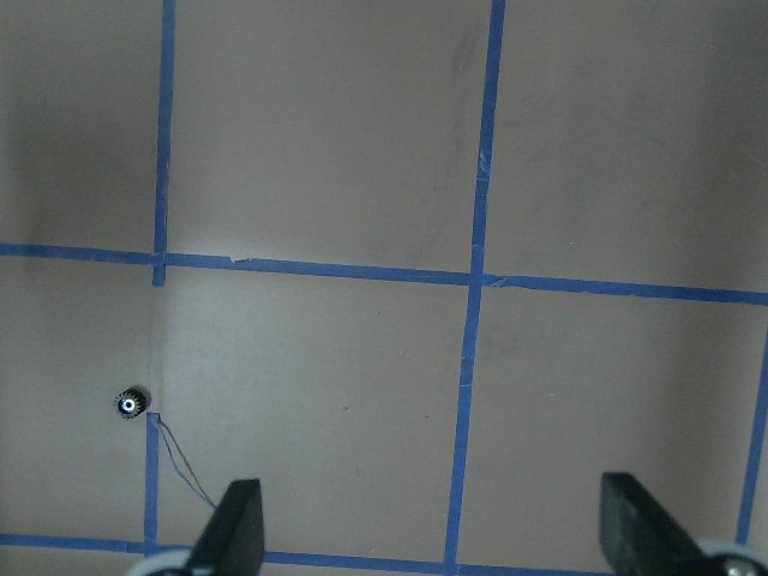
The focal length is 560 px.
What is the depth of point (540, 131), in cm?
42.4
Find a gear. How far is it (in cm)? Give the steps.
Location: (132, 402)
Endpoints: (118, 411), (146, 394)
Size in the image = √((146 - 118)² + (411 - 394)²) = 33 px
True size ≈ 2.4 cm
Depth = focal length · true size / size in the image = 560 · 2.4 / 33 = 40.7 cm
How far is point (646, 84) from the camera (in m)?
0.421
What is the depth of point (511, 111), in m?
0.423
